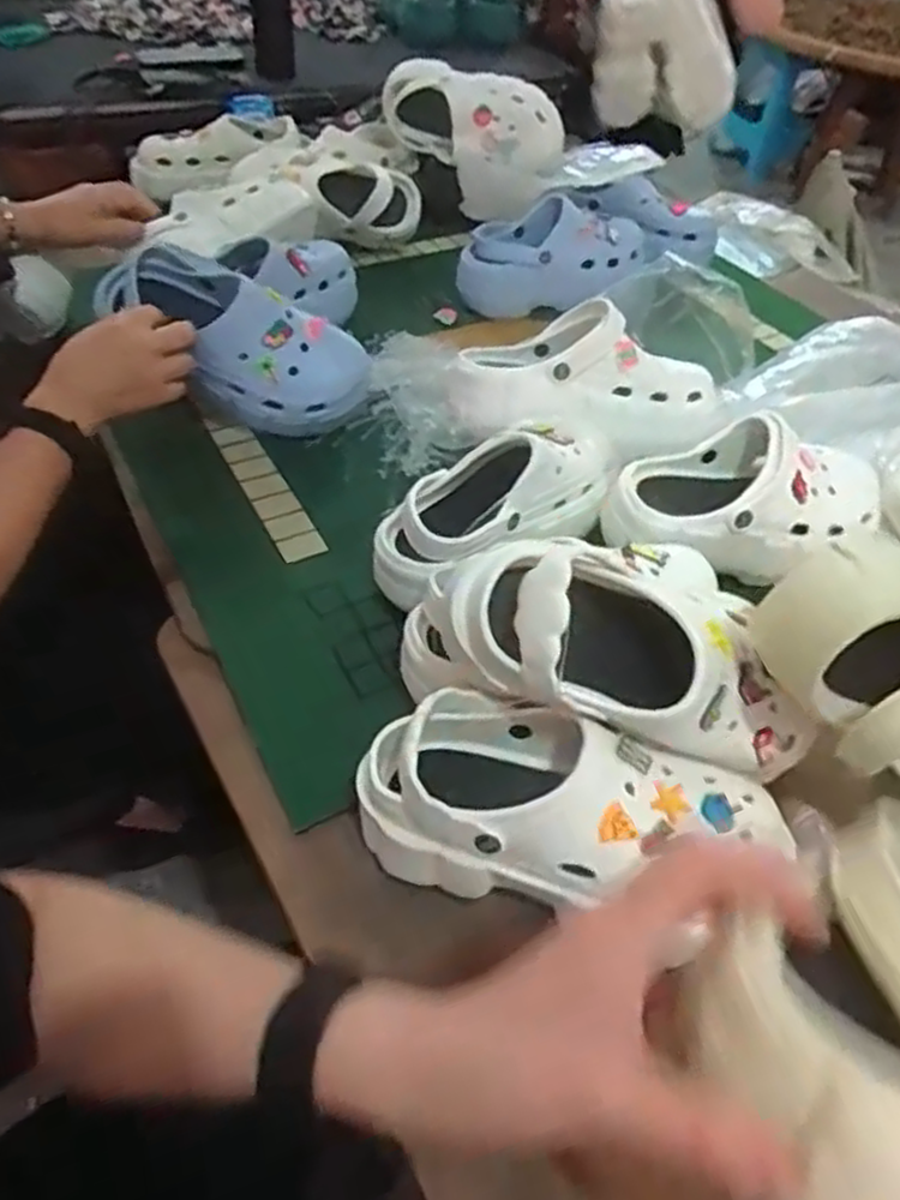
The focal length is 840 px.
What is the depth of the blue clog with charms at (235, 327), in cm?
82.6
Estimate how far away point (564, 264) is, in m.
1.018
